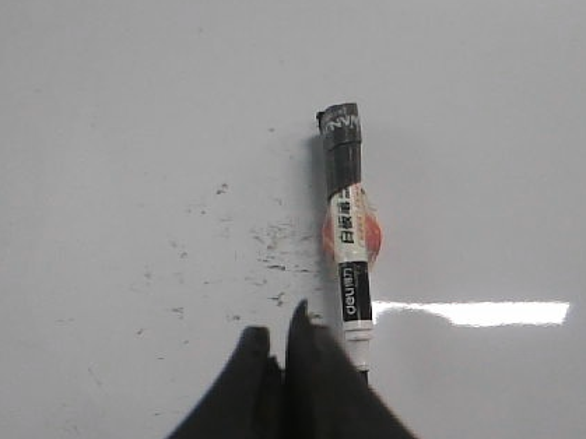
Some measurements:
### From the camera, how far is the spot at (306, 51)?
[1] 1089 mm
[2] 372 mm
[3] 636 mm
[4] 217 mm
[2]

### i need the depth for the spot at (111, 435)
[1] 335 mm
[2] 704 mm
[1]

### Please report the distance between the lens and the spot at (220, 380).
[1] 92 mm
[2] 62 mm
[3] 42 mm
[1]

### i need the depth for the spot at (325, 34)
[1] 373 mm
[2] 172 mm
[1]

